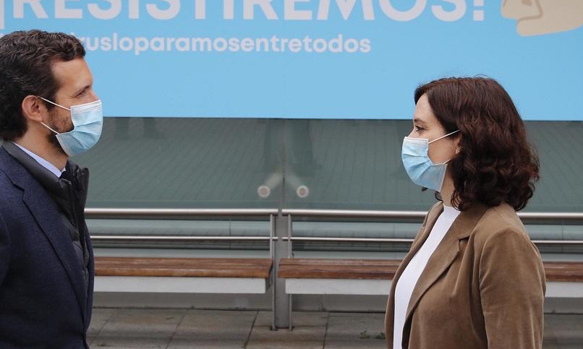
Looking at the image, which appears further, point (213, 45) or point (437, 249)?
point (213, 45)

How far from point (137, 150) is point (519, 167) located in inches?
209

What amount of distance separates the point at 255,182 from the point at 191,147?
0.55 m

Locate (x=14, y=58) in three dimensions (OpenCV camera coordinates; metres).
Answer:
(-0.70, -0.30, 2.67)

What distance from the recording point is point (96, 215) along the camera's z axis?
25.7 ft

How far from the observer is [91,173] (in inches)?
308

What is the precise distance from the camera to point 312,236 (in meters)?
7.94

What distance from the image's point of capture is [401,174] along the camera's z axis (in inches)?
305

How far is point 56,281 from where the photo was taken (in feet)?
8.54

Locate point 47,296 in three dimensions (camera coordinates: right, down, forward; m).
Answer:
(-0.60, 0.30, 2.59)

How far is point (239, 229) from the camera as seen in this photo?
7.92 metres

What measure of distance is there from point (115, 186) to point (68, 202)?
17.1 ft

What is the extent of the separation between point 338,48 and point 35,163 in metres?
4.94

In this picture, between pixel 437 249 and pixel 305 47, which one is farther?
pixel 305 47

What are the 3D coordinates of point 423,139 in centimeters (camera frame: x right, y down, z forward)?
(37, -10, 299)

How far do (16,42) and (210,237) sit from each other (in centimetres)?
519

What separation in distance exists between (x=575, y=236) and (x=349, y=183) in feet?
5.61

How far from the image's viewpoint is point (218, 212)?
25.2 feet

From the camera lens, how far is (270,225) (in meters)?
7.66

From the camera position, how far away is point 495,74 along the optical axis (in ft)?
24.4

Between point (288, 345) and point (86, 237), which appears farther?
point (288, 345)
